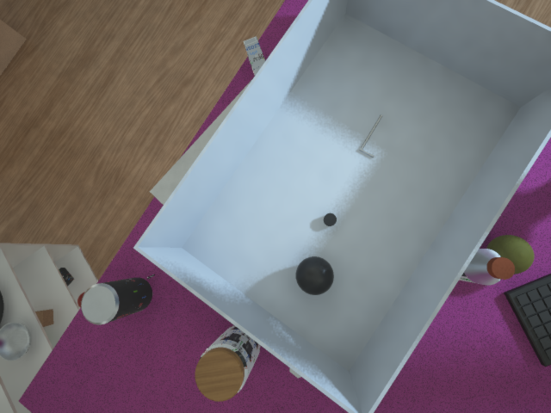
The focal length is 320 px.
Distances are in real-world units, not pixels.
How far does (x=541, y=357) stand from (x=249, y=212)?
564 millimetres

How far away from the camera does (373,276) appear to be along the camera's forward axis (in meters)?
0.60

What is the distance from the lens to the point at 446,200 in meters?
0.60

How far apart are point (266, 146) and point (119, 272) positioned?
0.39m

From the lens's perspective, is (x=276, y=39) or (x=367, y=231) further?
(x=276, y=39)

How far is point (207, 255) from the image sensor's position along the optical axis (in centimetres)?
63.6

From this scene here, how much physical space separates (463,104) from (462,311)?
390 mm

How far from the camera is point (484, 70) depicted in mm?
587

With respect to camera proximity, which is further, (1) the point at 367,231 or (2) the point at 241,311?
(1) the point at 367,231

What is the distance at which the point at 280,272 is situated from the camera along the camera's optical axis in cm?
61.7

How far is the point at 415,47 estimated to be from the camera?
640 millimetres

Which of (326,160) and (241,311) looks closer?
(241,311)

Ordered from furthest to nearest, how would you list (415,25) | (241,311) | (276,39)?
(276,39) > (415,25) > (241,311)

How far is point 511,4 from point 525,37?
50.70 inches

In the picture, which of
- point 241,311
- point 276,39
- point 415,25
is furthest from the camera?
point 276,39

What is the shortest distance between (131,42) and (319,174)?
1.44 metres

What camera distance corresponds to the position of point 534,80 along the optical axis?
544mm

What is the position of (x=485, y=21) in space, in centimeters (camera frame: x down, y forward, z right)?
(-29.0, 50.4, 32.7)

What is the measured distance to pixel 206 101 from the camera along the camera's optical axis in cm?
149.6

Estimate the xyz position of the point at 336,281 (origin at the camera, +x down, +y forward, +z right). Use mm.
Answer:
(141, 604, 114)

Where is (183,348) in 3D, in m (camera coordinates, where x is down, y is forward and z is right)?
(0.274, 0.620, -0.176)

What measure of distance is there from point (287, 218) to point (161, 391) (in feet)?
1.34

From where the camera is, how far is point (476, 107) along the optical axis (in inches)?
24.41
